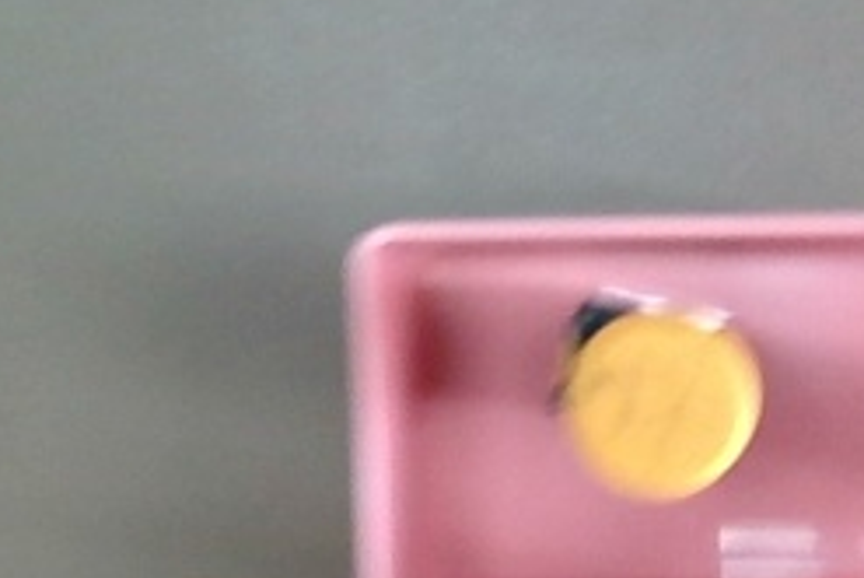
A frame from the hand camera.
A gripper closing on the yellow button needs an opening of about 4.1cm.
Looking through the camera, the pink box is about 36.1cm away.
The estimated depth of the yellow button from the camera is 27.9cm.
